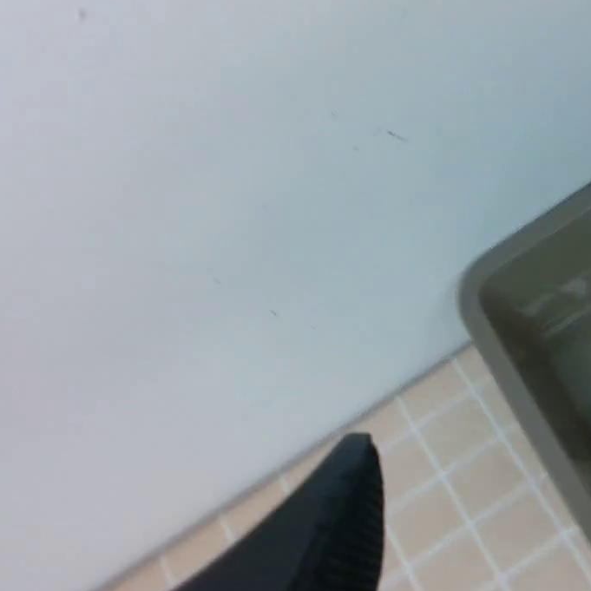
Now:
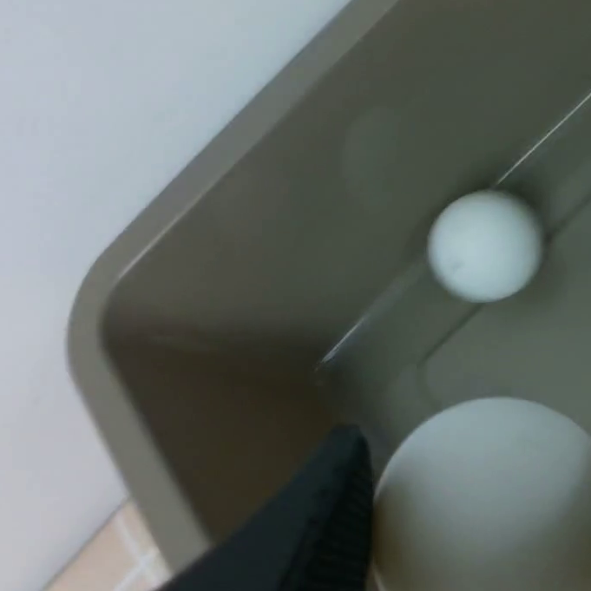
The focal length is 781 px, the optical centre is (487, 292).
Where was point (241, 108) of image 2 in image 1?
[564, 190]
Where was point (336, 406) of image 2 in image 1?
[553, 360]
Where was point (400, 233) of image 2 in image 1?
out of view
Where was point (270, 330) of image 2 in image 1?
[532, 309]
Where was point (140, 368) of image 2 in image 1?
[491, 317]
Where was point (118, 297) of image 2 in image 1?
[489, 278]
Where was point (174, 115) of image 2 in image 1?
[540, 192]
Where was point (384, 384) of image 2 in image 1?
[585, 354]
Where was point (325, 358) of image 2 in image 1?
[551, 331]
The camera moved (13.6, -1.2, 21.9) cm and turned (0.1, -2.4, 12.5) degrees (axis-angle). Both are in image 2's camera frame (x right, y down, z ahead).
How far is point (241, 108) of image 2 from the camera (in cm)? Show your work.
Match in image 1: (564, 190)
Lens distortion: small
Corrected for the turn = (564, 190) rotated by (-0.1, 2.4, -12.5) degrees = (573, 173)
Shift in x = 573 - 241 = 332 px
Pixels from centre = 573 - 487 = 86 px
Depth = (focal length × move right - pixels from centre × move ahead) / shift = (781 × 13.6 - 86 × 21.9) / 332 = (10621.6 - 1883.4) / 332 = 8738.2 / 332 = 26.3 cm
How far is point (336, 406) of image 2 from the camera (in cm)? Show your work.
Match in image 1: (553, 360)
Lens distortion: small
Corrected for the turn = (553, 360) rotated by (-0.1, 2.4, -12.5) degrees = (599, 342)
Shift in x = 599 - 336 = 263 px
Pixels from centre = 599 - 487 = 112 px
Depth = (focal length × move right - pixels from centre × move ahead) / shift = (781 × 13.6 - 112 × 21.9) / 263 = (10621.6 - 2452.8) / 263 = 8168.8 / 263 = 31.1 cm
